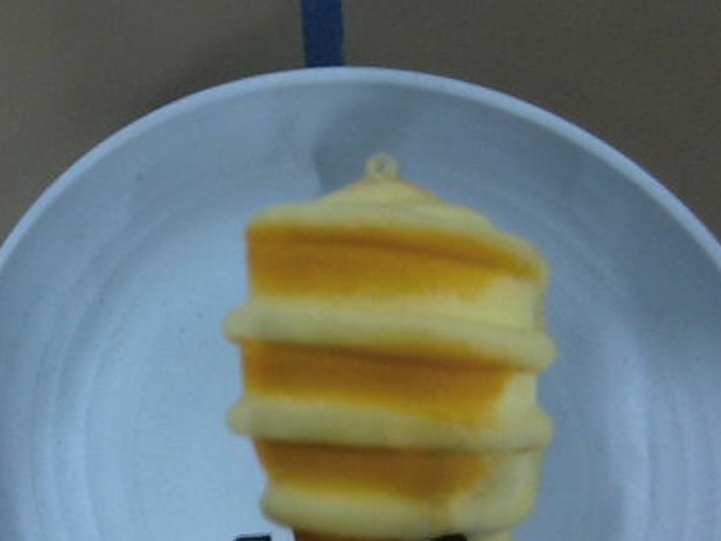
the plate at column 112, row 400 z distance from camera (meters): 0.218
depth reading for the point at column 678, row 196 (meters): 0.196
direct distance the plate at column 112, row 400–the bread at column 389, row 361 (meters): 0.096
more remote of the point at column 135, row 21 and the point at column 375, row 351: point at column 135, row 21
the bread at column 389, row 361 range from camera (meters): 0.160
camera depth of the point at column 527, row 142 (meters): 0.197
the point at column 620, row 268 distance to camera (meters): 0.199
